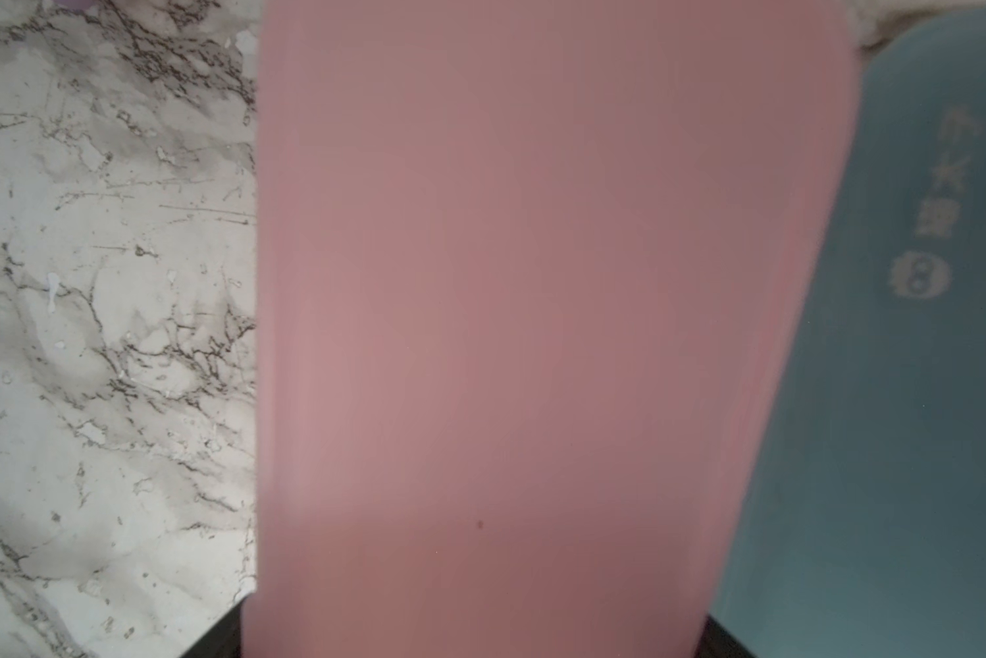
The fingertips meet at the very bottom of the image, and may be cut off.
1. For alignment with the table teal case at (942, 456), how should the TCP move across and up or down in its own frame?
0.113 m right, then 0.023 m up.
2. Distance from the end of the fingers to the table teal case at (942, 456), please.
0.118 m.
